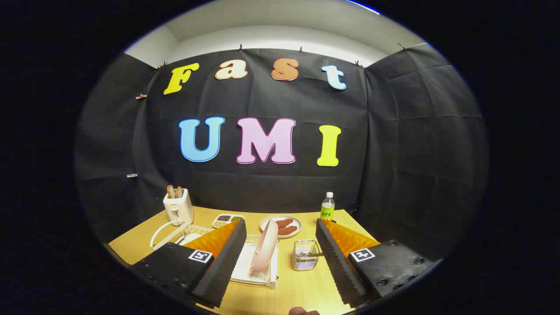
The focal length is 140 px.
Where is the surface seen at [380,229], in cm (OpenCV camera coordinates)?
(72.5, 56.6, 78.3)

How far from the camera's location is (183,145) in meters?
0.74

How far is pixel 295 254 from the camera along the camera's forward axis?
0.33 metres

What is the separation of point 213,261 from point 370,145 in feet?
3.83

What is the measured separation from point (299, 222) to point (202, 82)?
115.4 cm

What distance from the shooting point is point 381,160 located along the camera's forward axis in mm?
871

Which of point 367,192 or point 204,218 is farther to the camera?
point 367,192

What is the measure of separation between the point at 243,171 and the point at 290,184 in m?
0.30

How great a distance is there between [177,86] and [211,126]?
1.711 feet

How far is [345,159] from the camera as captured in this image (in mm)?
928

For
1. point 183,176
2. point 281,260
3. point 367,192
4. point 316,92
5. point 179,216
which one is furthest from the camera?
point 367,192

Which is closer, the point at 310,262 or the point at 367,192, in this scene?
the point at 310,262

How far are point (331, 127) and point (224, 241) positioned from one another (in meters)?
0.94

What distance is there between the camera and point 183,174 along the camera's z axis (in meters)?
0.76

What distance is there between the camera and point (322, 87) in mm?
851

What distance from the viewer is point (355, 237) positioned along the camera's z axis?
0.303 feet

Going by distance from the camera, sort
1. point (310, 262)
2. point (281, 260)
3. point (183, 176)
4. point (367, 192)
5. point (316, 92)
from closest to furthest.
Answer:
point (310, 262) → point (281, 260) → point (183, 176) → point (316, 92) → point (367, 192)

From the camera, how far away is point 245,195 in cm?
83.3

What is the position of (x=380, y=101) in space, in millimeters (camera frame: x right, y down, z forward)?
(755, -553, 824)

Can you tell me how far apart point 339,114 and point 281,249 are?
37.94 inches

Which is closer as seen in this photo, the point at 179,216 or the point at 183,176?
the point at 179,216

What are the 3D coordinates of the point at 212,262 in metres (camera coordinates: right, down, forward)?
(-0.045, 0.072, 0.061)

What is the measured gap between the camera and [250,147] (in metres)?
0.81
